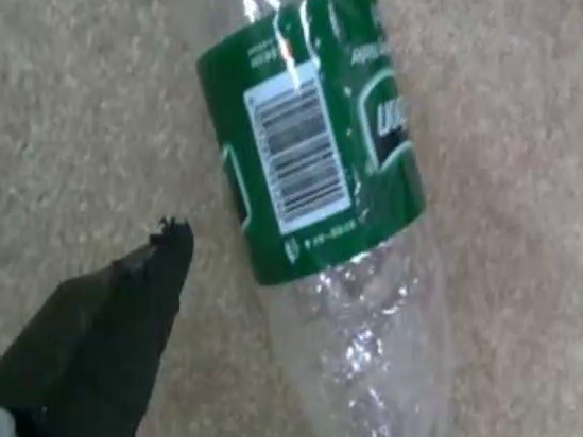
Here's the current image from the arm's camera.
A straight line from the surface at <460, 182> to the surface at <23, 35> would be 16 centimetres long.
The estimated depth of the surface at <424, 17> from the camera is 21 centimetres.
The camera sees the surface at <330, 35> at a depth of 15 centimetres.
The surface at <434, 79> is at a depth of 21 centimetres.
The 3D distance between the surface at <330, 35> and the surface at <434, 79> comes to 7 centimetres.
